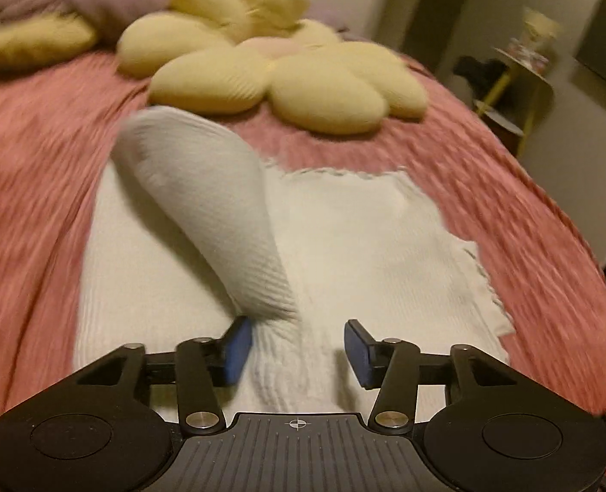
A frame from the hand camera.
* **camera range to pixel (321, 484):** 0.044 meters
* **pixel (327, 130) depth:** 0.363 meters
* **pixel (447, 220) camera distance:** 0.305 meters
* **larger camera distance pixel (220, 364) or pixel (511, 131):** Pixel (511, 131)
* **depth order pixel (146, 35) vs pixel (442, 319) - farther:** Pixel (146, 35)
